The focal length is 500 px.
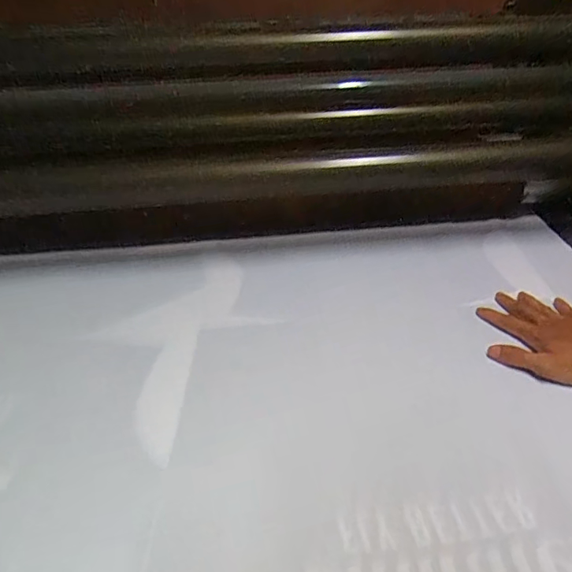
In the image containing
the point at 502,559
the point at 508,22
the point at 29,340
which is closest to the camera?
the point at 502,559

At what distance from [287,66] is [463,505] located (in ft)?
2.016

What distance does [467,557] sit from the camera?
1.170 ft

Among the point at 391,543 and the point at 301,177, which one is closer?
the point at 391,543

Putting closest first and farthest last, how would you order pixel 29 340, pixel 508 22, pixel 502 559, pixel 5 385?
pixel 502 559 → pixel 5 385 → pixel 29 340 → pixel 508 22

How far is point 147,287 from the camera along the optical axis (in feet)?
2.382

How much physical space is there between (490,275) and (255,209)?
1.257 ft

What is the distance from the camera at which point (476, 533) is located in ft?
1.219

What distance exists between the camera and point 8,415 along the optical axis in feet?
1.776

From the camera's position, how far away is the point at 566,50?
0.712 metres

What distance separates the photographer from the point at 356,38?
0.678m

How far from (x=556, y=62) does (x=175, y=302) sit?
65.8 centimetres

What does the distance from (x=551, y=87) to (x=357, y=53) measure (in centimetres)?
30.3

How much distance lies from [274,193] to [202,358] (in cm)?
24.4

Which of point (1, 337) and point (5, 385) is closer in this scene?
point (5, 385)

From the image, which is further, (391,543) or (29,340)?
(29,340)

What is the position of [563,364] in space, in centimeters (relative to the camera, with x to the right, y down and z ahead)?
(28.8, 8.1, 48.7)

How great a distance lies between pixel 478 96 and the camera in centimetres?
75.5

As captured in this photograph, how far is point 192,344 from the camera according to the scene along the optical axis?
62.4cm

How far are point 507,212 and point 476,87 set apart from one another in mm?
209

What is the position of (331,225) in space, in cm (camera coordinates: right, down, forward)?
(7.6, -9.8, 81.4)

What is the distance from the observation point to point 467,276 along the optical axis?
765 mm

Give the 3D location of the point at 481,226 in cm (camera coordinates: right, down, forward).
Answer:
(32.8, -10.0, 80.5)
